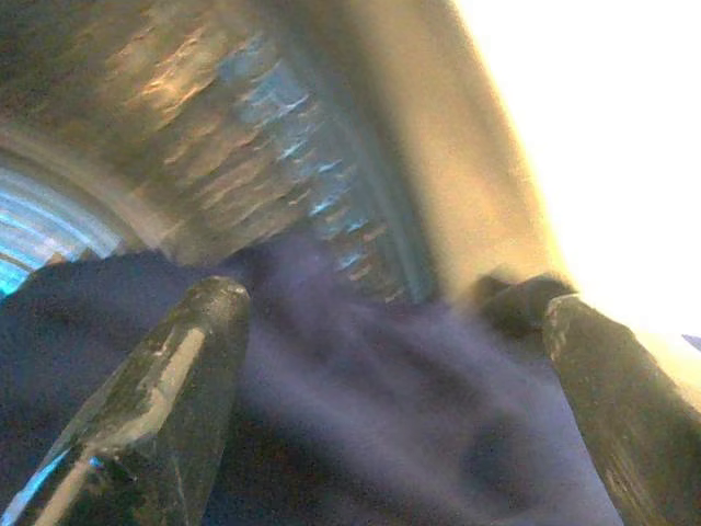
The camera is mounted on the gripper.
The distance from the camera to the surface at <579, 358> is 0.084 metres.
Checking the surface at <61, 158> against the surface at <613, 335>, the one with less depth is the surface at <613, 335>.
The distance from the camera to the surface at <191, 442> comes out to 0.066 metres.
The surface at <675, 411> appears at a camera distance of 0.062 metres.
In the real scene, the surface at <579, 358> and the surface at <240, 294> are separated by 0.068 metres, point to point.
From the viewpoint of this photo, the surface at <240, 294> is 0.095 metres away.
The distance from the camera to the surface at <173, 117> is 0.465 metres.
